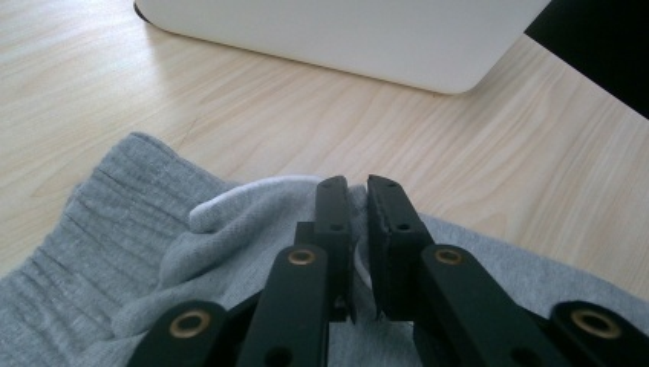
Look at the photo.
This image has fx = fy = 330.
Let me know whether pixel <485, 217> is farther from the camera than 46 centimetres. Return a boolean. false
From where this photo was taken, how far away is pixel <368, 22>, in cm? 20.7 centimetres
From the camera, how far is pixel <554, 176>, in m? 0.238 metres
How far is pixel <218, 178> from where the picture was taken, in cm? 18.5 centimetres
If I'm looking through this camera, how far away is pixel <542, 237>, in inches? 8.3 inches
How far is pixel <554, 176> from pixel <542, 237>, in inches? 2.2 inches
